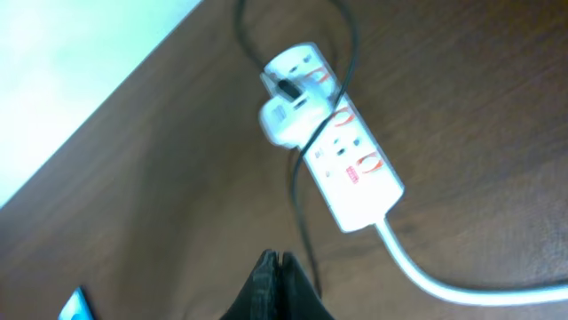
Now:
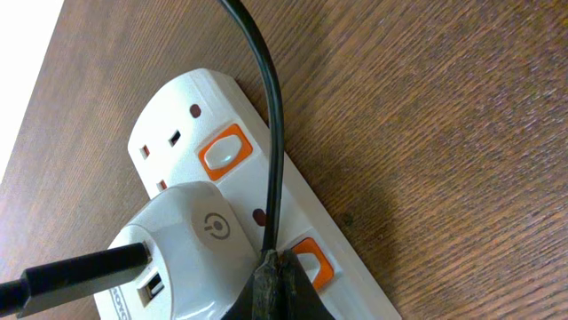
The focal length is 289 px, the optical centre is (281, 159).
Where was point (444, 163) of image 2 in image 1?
[394, 90]
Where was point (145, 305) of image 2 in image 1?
[294, 110]
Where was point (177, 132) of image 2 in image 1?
[294, 68]
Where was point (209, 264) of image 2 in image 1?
[323, 96]
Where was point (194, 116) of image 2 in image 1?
[305, 62]
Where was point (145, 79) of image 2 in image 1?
[261, 48]
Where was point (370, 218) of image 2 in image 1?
[367, 109]
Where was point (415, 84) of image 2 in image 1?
[390, 65]
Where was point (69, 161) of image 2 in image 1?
[187, 87]
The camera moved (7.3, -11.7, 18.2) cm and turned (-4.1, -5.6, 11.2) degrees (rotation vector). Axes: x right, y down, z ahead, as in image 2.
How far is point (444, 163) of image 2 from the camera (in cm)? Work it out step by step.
Match in image 1: (394, 90)
Lens distortion: small
With the camera's turn undone = (394, 90) rotated by (4.1, 5.6, -11.2) degrees = (412, 39)
Disparity in y = 39 - 163 = -124 px
Pixels from centre = 39 - 159 = -120 px
Depth = (focal length * move down - pixels from centre * move ahead) / disparity = (289 * (-11.7) - (-120) * 18.2) / (-124) = (-3381.3 - (-2184)) / (-124) = -1197.3 / (-124) = 9.7 cm
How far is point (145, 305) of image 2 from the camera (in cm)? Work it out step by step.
Match in image 1: (294, 110)
Lens distortion: small
With the camera's turn undone = (294, 110) rotated by (4.1, 5.6, -11.2) degrees = (311, 84)
Disparity in y = 84 - 305 = -221 px
Pixels from centre = 84 - 159 = -75 px
Depth = (focal length * move down - pixels from centre * move ahead) / disparity = (289 * (-11.7) - (-75) * 18.2) / (-221) = (-3381.3 - (-1365)) / (-221) = -2016.3 / (-221) = 9.1 cm
